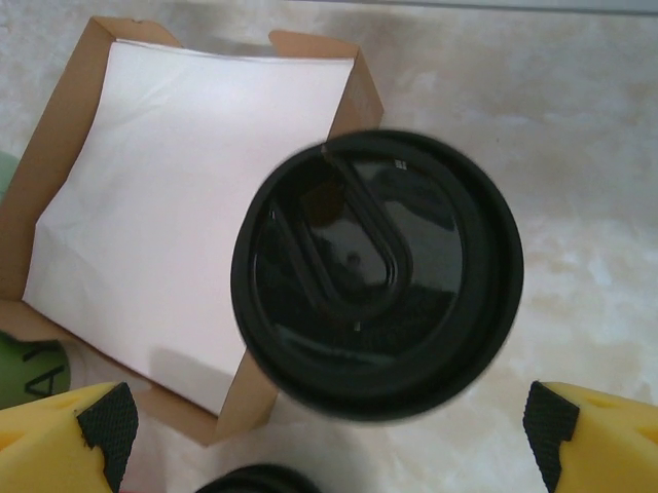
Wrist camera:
By my estimate, the glossy black lid at [376, 272] is 11 centimeters from the camera.
The separation between the fingertips and the napkin box at [53, 200] measures 28 centimeters.
To aim the arm at the glossy black lid at [376, 272], jog it 1 centimeter right and 2 centimeters up.
